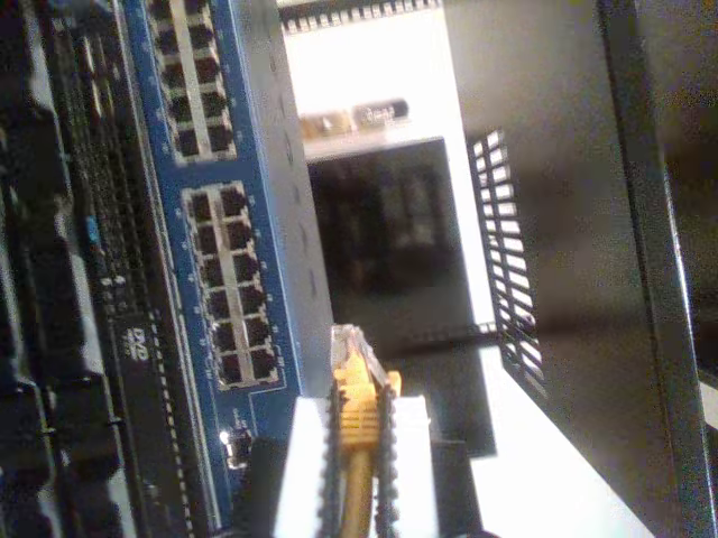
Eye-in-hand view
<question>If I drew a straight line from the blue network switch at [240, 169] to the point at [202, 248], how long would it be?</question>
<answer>3.7 cm</answer>
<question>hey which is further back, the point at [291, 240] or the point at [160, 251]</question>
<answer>the point at [291, 240]</answer>
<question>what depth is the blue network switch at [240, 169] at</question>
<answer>28.5 cm</answer>
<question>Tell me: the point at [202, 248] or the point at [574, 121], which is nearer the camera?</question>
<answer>the point at [202, 248]</answer>
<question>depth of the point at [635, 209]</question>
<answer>28.8 cm</answer>
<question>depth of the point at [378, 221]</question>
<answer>85.3 cm</answer>
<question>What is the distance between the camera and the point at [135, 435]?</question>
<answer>28.0 cm</answer>
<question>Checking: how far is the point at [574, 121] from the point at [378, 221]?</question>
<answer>51.6 cm</answer>
